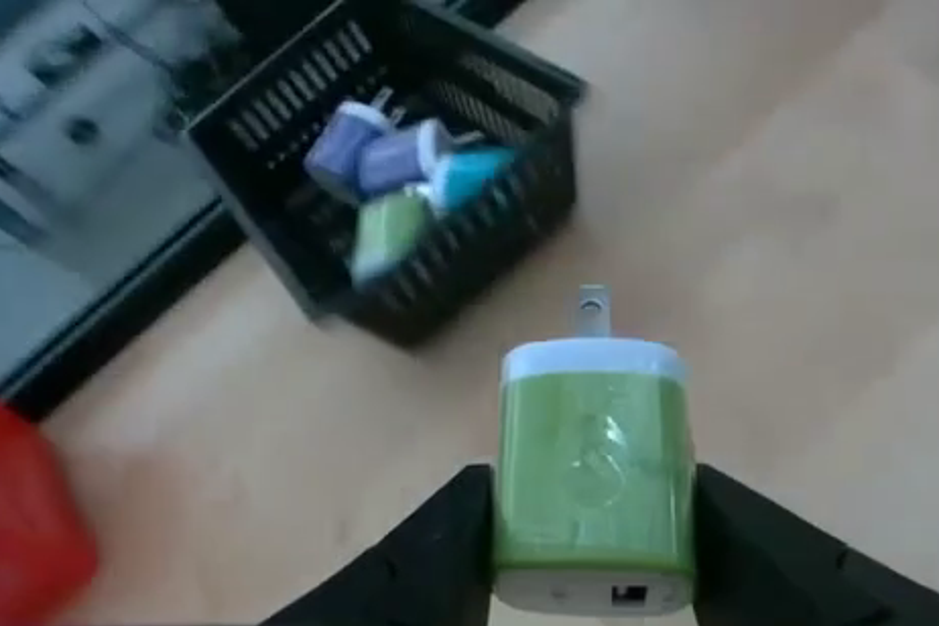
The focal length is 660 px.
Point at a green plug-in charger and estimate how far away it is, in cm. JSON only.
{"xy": [592, 551], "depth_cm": 8.0}
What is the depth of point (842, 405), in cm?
17.9
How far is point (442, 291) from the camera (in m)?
0.216
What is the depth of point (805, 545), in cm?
7.6
